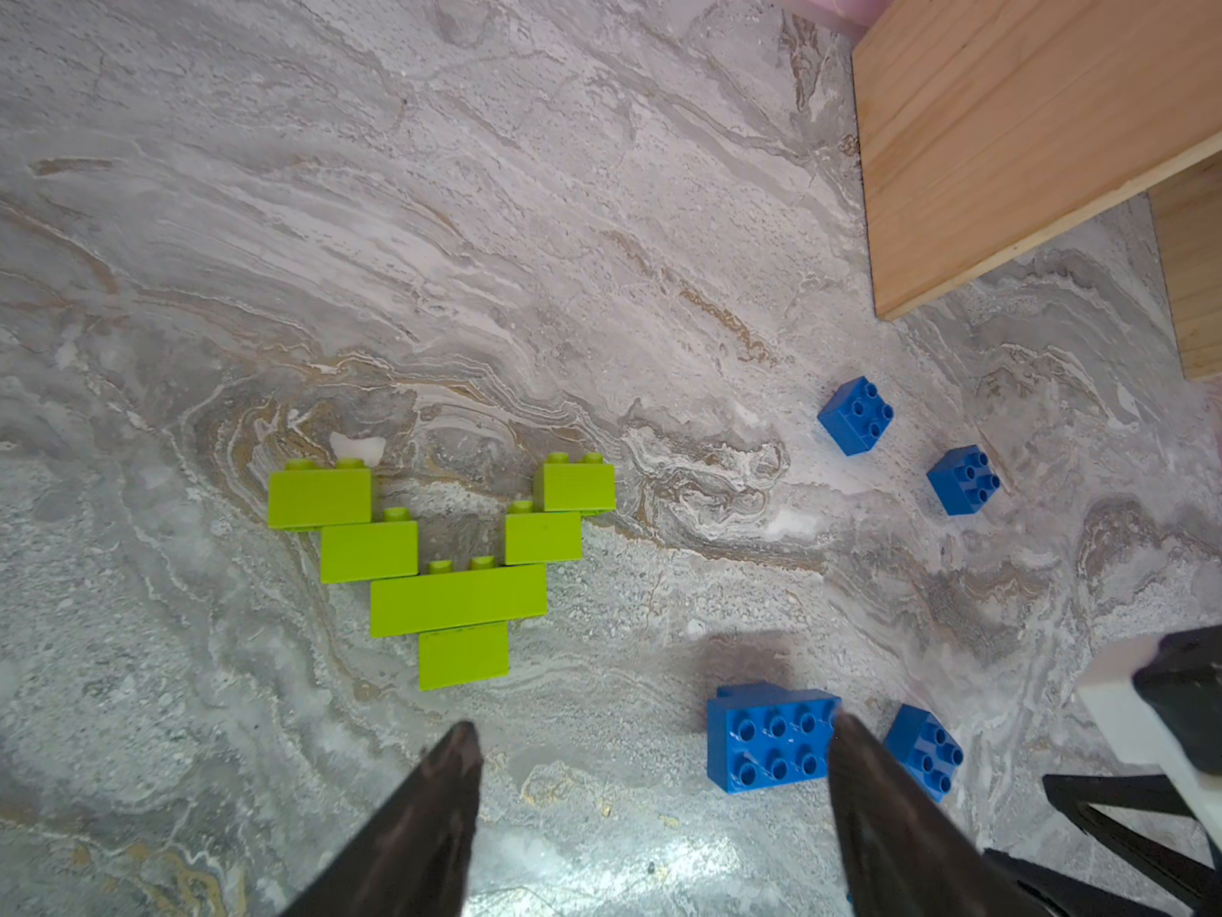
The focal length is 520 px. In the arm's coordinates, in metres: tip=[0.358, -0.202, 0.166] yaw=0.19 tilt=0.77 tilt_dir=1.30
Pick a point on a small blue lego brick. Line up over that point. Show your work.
Small blue lego brick: pixel (854, 415)
Where the gripper would land: (523, 636)
Error right in the picture ≈ 0.180 m
Error up in the picture ≈ 0.109 m
Picture right, in the arm's axes = (cos(yaw), sin(yaw)) = (cos(0.19), sin(0.19)) = (0.982, 0.189)
Picture up, in the arm's axes = (-sin(yaw), cos(yaw)) = (-0.189, 0.982)
Move = error right · picture right + error up · picture up = 0.180 · (0.982, 0.189) + 0.109 · (-0.189, 0.982) = (0.156, 0.141) m
Target = tip + move = (0.358, -0.202) + (0.156, 0.141) = (0.514, -0.061) m
Distance to move = √(0.156² + 0.141²) = 0.210 m
Lined up to begin with (within 0.02 m)? 0.210 ≥ 0.02, so no
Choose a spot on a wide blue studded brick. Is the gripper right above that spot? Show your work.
Wide blue studded brick: pixel (772, 727)
Where the gripper would land: (523, 636)
Error right in the picture ≈ 0.105 m
Error up in the picture ≈ -0.037 m
Picture right, in the arm's axes = (cos(yaw), sin(yaw)) = (cos(0.19), sin(0.19)) = (0.982, 0.189)
Picture up, in the arm's axes = (-sin(yaw), cos(yaw)) = (-0.189, 0.982)
Move = error right · picture right + error up · picture up = 0.105 · (0.982, 0.189) + (-0.037) · (-0.189, 0.982) = (0.110, -0.016) m
Target = tip + move = (0.358, -0.202) + (0.110, -0.016) = (0.468, -0.218) m
Distance to move = √(0.110² + (-0.016)²) = 0.111 m
Lined up (within 0.02 m)? 0.111 ≥ 0.02, so no
